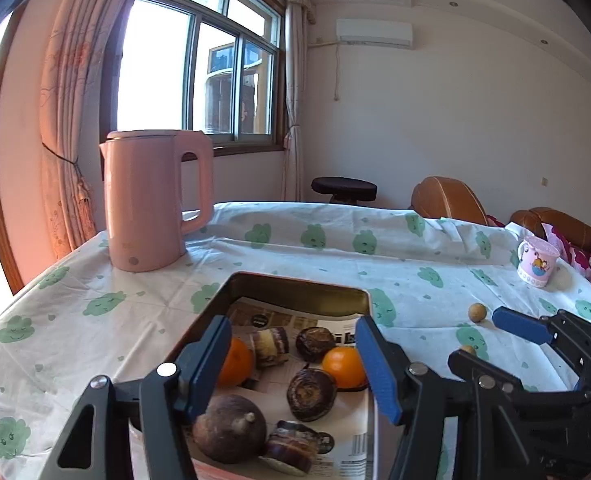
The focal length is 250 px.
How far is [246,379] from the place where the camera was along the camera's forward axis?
18.3cm

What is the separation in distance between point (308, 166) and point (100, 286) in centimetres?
249.3

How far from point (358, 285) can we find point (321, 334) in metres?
0.132

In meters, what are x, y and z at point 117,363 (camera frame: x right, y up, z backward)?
(-0.171, -0.115, -0.171)

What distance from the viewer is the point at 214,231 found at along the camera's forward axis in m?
0.435

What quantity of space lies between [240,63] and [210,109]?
0.477 m

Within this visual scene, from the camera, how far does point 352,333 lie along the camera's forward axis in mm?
236

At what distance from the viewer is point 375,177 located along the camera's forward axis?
2400 millimetres

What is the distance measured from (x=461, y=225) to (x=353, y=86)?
7.555 ft

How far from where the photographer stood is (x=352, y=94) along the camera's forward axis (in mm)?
2184

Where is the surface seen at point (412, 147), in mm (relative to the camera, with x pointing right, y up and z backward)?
(1164, 941, -2160)

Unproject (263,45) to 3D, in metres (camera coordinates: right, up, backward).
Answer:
(-0.275, 1.730, -1.682)

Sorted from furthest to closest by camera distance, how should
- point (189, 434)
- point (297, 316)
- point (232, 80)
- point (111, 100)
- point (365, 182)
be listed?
point (365, 182) → point (232, 80) → point (111, 100) → point (297, 316) → point (189, 434)

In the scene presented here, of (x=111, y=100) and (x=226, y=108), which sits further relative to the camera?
(x=226, y=108)

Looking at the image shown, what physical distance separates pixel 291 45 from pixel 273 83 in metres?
0.428

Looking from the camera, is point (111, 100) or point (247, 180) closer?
point (111, 100)

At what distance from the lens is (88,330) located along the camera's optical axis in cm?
19.8

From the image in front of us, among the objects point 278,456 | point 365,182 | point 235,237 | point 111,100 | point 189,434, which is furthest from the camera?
point 365,182

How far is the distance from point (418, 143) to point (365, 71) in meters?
0.917

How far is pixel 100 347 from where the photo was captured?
182mm

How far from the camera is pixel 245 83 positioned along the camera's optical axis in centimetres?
174.1

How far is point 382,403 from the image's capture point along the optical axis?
7.2cm

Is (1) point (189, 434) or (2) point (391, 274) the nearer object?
(1) point (189, 434)
